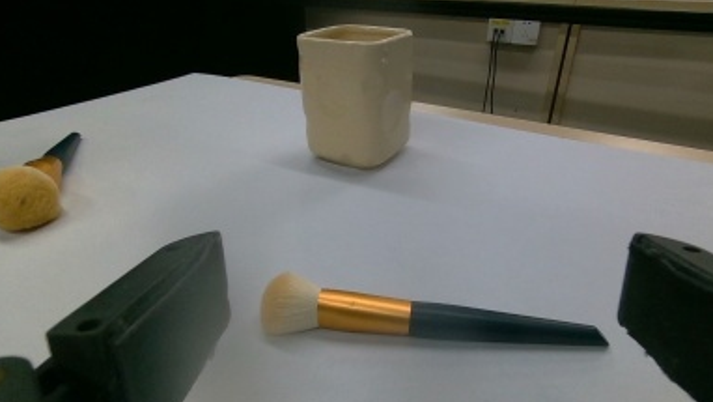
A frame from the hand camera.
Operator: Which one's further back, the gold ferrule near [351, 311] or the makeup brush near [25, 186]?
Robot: The makeup brush
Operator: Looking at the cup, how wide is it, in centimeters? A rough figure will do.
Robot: Roughly 10cm
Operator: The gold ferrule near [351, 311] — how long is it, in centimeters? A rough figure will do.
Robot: Roughly 5cm
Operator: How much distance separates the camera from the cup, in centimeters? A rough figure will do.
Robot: Roughly 31cm
